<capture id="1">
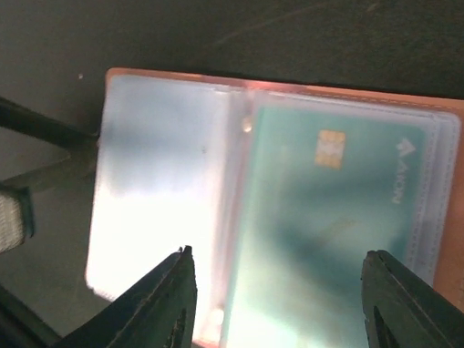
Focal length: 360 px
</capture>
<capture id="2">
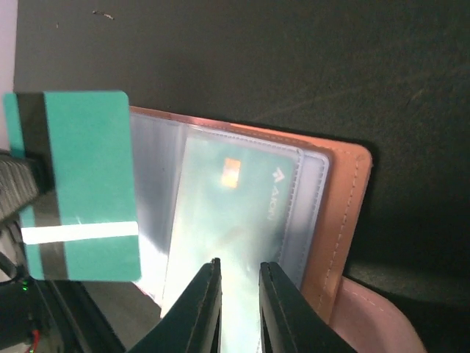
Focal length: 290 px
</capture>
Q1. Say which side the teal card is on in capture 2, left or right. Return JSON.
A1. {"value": "left"}

